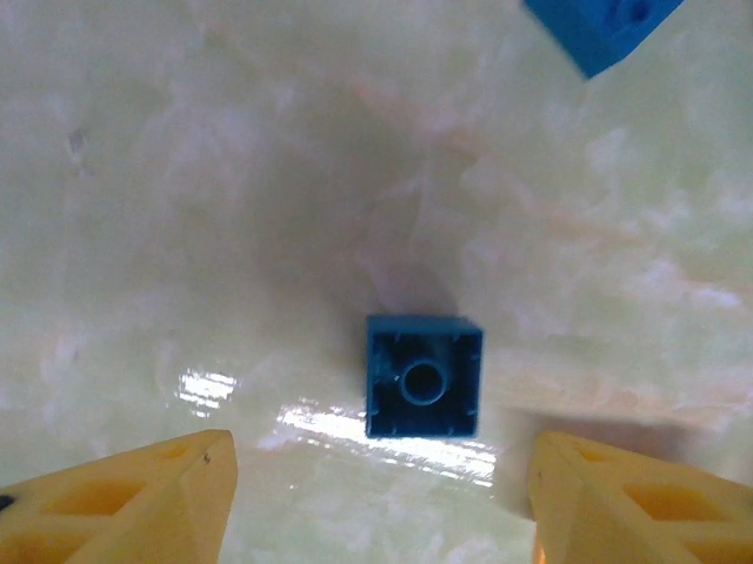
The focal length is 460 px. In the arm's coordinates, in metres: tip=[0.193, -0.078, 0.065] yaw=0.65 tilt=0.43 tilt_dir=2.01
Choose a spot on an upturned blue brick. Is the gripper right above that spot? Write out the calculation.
Upturned blue brick: pixel (424, 376)
Spot straight below the gripper: (369, 373)
Error right in the picture ≈ 0.017 m
Error up in the picture ≈ -0.001 m
Picture right, in the arm's axes = (cos(yaw), sin(yaw)) = (cos(0.65), sin(0.65)) = (0.796, 0.605)
Picture up, in the arm's axes = (-sin(yaw), cos(yaw)) = (-0.605, 0.796)
Move = error right · picture right + error up · picture up = 0.017 · (0.796, 0.605) + (-0.001) · (-0.605, 0.796) = (0.014, 0.009) m
Target = tip + move = (0.193, -0.078) + (0.014, 0.009) = (0.207, -0.069) m
Length of the move = √(0.014² + 0.009²) = 0.017 m
Lined up (within 0.02 m)? 0.017 < 0.02, so yes
